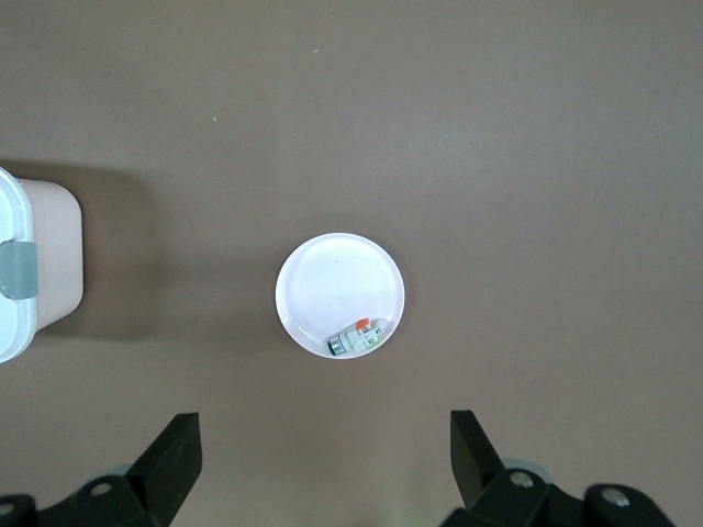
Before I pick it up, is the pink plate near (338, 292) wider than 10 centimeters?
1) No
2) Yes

2

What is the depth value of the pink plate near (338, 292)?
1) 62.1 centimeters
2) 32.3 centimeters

1

